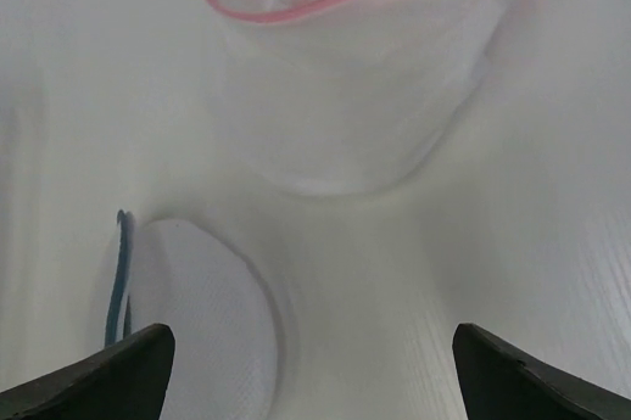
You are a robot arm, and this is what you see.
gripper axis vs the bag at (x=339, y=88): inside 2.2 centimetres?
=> no
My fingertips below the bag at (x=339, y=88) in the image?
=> yes
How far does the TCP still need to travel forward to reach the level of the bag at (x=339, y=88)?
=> 200 millimetres
